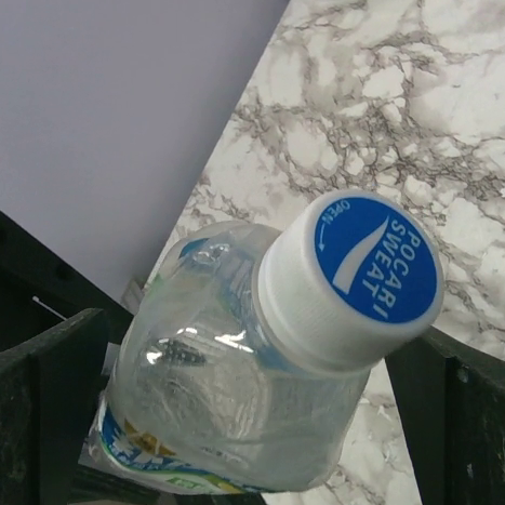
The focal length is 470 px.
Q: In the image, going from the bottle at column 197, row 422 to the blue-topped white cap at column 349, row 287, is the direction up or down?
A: Up.
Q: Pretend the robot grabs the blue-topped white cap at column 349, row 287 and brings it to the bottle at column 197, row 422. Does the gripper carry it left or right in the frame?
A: Left.
